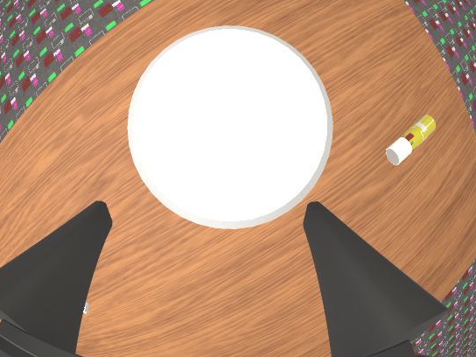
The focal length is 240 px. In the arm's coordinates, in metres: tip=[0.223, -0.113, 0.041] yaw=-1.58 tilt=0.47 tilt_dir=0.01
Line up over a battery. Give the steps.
Battery: pixel (410, 140)
Going straight down, the gripper lands at: (215, 188)
Offset right in the picture ≈ 0.174 m
Offset up in the picture ≈ 0.037 m
Picture right, in the arm's axes = (cos(yaw), sin(yaw)) = (cos(-1.58), sin(-1.58)) = (-0.009, -1.000)
Picture up, in the arm's axes = (-sin(yaw), cos(yaw)) = (1.000, -0.009)
Move = offset right × picture right + offset up × picture up = 0.174 × (-0.009, -1.000) + 0.037 × (1.000, -0.009) = (0.035, -0.174) m
New position = tip + move = (0.223, -0.113) + (0.035, -0.174) = (0.258, -0.287) m
Length of the move = √(0.035² + (-0.174)²) = 0.177 m
Lined up before the move (within 0.02 m)? 0.177 ≥ 0.02, so no
